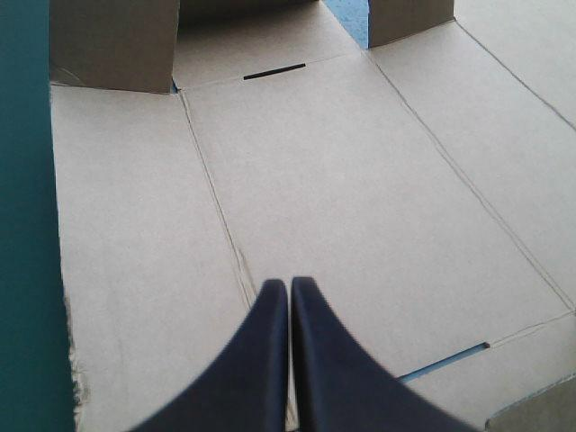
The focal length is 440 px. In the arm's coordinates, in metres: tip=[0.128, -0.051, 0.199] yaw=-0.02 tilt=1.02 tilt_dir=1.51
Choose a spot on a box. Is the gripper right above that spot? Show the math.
Box: pixel (342, 180)
Where the gripper would land: (271, 421)
Gap right in the image ~ 0.053 m
Gap up in the image ~ 0.161 m
Image right, in the arm's axes = (cos(yaw), sin(yaw)) = (cos(-0.02), sin(-0.02)) = (1.000, -0.020)
Image up, in the arm's axes = (-sin(yaw), cos(yaw)) = (0.020, 1.000)
Move = gap right * image right + gap up * image up = 0.053 * (1.000, -0.020) + 0.161 * (0.020, 1.000) = (0.056, 0.160) m
Goal = tip + move = (0.128, -0.051) + (0.056, 0.160) = (0.184, 0.109) m
Distance to move = sqrt(0.056**2 + 0.160**2) = 0.170 m
Lined up (within 0.02 m)? 0.170 >= 0.02, so no
